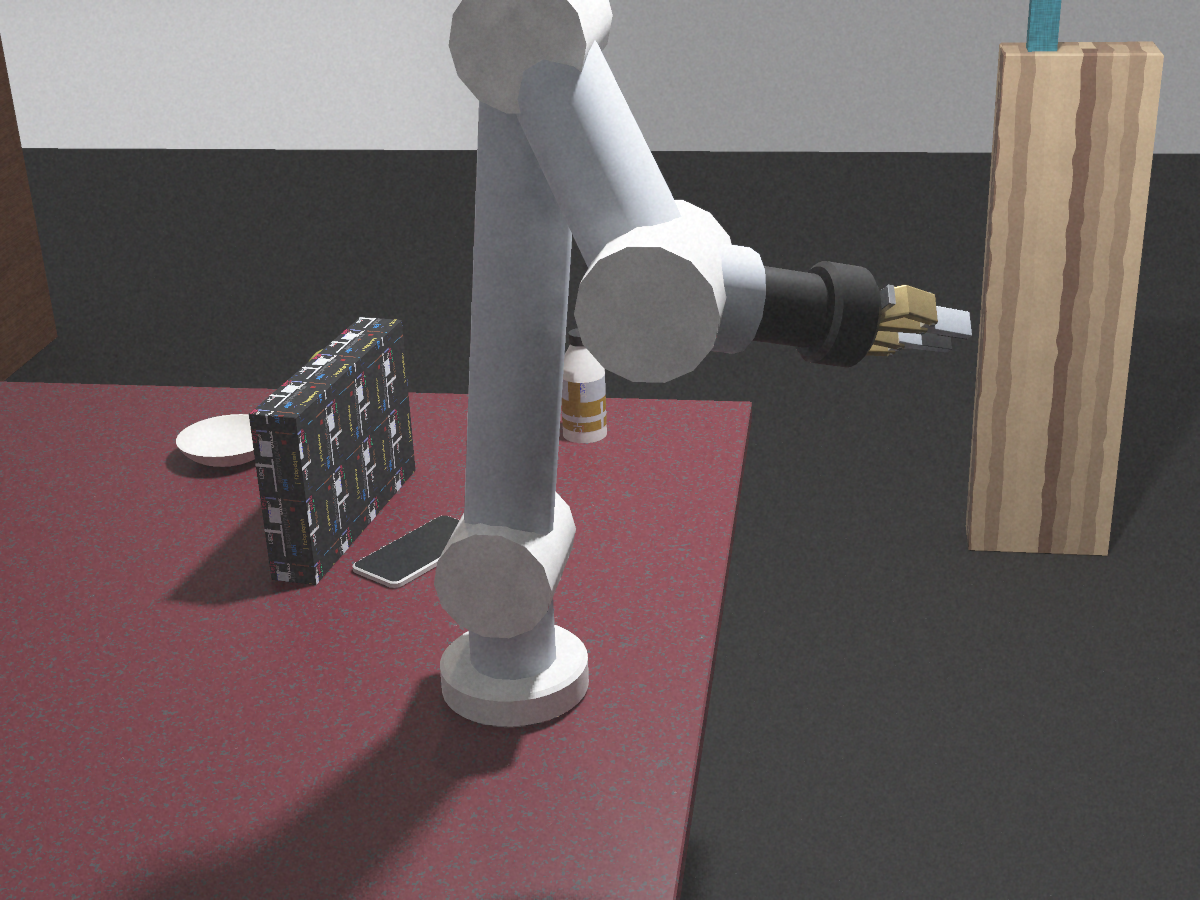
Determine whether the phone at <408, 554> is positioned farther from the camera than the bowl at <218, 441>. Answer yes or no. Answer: no
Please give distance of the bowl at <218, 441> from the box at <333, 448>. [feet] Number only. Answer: 1.2
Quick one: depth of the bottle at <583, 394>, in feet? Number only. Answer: 6.6
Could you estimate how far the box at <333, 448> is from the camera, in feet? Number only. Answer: 5.7
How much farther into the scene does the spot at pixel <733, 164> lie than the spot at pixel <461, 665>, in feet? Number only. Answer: 15.4
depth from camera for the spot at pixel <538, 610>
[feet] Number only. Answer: 4.7
